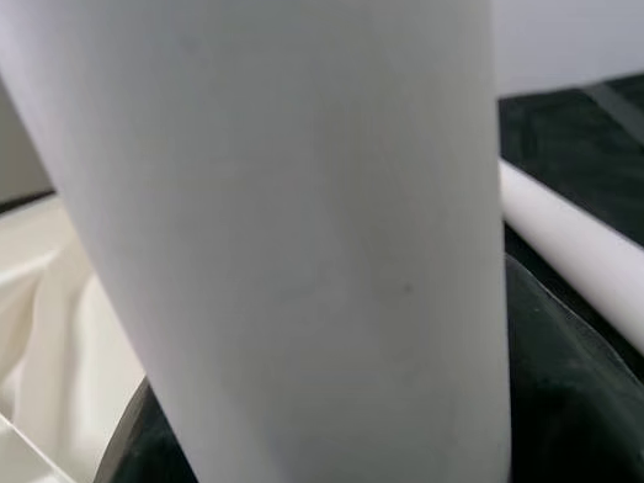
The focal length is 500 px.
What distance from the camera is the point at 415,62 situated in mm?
47

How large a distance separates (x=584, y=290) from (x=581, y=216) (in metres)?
0.053

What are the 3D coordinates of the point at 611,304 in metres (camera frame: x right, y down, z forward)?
(0.140, 0.031, 0.246)

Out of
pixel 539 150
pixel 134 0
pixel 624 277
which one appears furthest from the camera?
pixel 539 150

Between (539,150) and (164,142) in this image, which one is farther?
(539,150)

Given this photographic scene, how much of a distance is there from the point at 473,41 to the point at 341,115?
16 millimetres

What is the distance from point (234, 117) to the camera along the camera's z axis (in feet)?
0.152

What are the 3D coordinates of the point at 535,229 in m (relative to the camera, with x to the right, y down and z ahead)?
(0.129, -0.007, 0.307)

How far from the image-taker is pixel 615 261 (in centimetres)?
25.6

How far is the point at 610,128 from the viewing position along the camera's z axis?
433mm

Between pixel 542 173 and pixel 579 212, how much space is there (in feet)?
0.297

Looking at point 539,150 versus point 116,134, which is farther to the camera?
point 539,150

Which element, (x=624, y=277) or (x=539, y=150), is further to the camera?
(x=539, y=150)

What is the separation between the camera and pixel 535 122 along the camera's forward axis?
1.512ft

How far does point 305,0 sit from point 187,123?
15mm

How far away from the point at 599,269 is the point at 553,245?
0.113 feet

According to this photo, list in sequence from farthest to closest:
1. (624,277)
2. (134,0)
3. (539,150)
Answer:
(539,150), (624,277), (134,0)

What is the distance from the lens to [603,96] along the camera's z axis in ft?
1.580

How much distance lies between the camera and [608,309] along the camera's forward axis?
247 millimetres

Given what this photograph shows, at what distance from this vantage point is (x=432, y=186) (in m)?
0.052

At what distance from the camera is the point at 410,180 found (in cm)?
5.0

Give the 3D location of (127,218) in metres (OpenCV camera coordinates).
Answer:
(-0.021, -0.002, 0.052)
